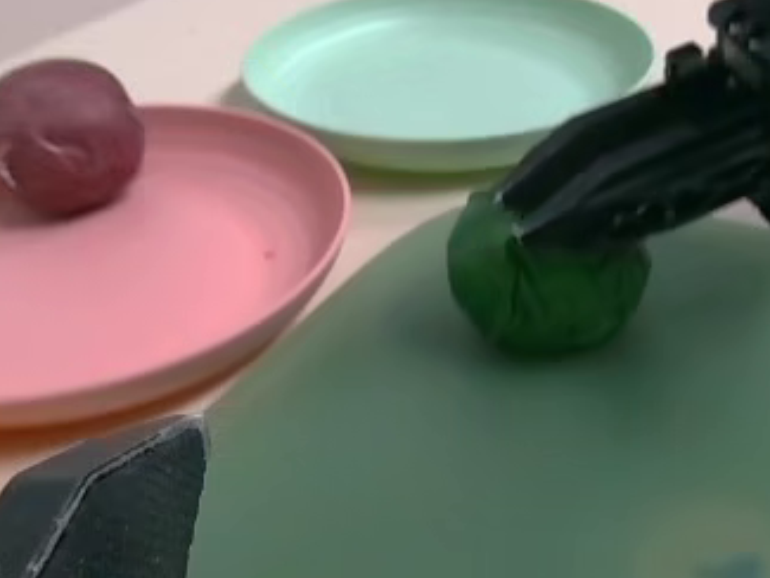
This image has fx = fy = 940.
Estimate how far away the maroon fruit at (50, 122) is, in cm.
34.3
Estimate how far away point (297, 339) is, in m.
0.30
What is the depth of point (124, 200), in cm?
37.9
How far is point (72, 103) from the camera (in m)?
0.35
